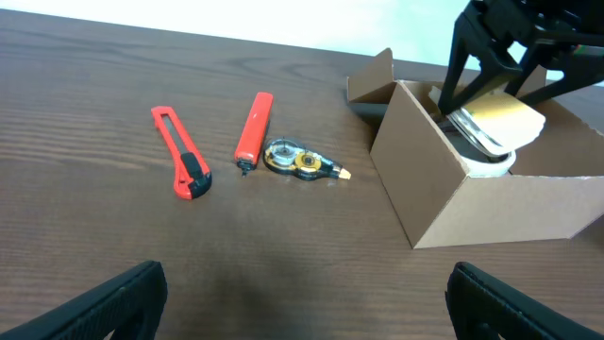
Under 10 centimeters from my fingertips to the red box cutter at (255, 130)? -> No.
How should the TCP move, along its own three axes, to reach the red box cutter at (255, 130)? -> Left by 5.1 centimeters, then down by 3.0 centimeters, then forward by 23.1 centimeters.
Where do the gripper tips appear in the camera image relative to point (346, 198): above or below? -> Below.
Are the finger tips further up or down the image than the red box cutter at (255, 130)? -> Down.
